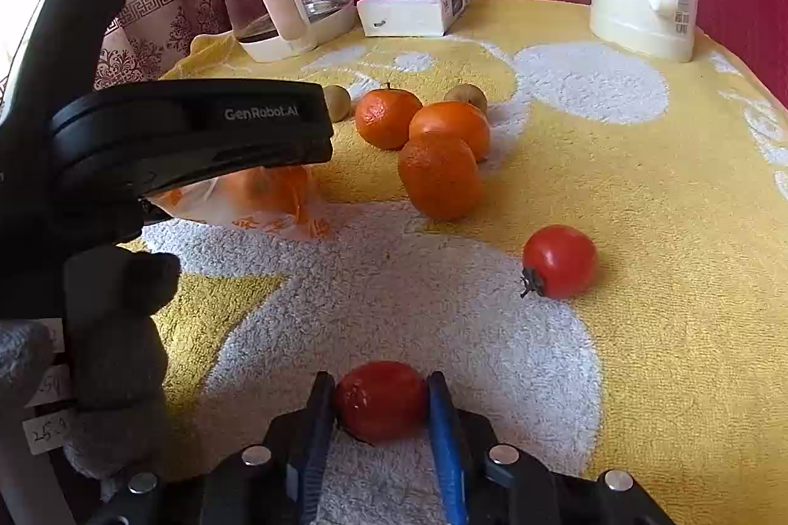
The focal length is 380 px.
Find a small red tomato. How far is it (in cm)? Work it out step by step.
Position in the image: (379, 401)
Endpoints: (382, 360), (382, 445)
Span in the image = 445 − 360 = 85 px
Physical span ≈ 2.7 cm
Distance = focal length × physical span / span in the image = 380 × 2.7 / 85 = 12.1 cm
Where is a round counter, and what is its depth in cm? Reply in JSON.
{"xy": [661, 230], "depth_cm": 14.2}
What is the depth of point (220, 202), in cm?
14.3
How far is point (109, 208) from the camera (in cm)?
7.0
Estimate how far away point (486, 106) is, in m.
0.206
